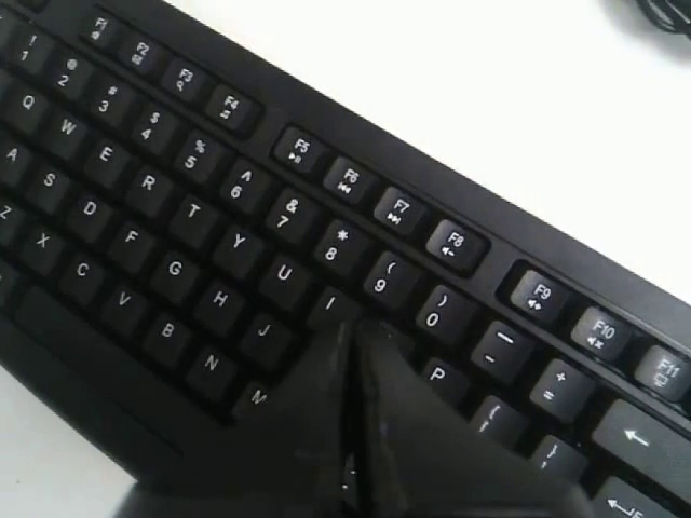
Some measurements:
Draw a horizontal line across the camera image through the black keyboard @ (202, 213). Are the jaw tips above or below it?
In the camera image, the jaw tips are below the black keyboard @ (202, 213).
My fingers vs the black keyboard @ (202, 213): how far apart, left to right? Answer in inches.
Something like 1.9 in left.
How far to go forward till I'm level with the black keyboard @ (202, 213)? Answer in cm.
Estimated 6.9 cm.
